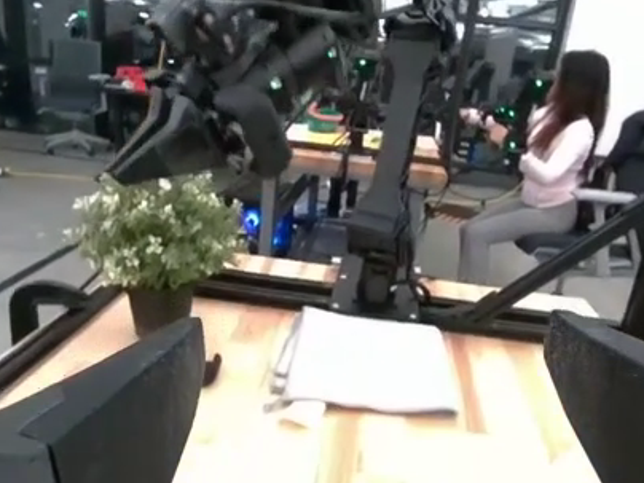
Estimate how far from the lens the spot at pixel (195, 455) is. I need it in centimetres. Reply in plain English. The camera sees the spot at pixel (195, 455) at a depth of 46 centimetres.
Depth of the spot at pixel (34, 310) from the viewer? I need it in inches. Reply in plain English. Looking through the camera, the spot at pixel (34, 310) is about 25 inches away.
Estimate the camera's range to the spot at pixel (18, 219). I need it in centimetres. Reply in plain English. The distance from the camera to the spot at pixel (18, 219) is 348 centimetres.
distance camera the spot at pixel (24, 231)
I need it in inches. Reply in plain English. From the lens, the spot at pixel (24, 231) is about 129 inches away.
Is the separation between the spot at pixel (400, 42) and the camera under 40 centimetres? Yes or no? No
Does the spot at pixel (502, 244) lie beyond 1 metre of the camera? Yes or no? Yes
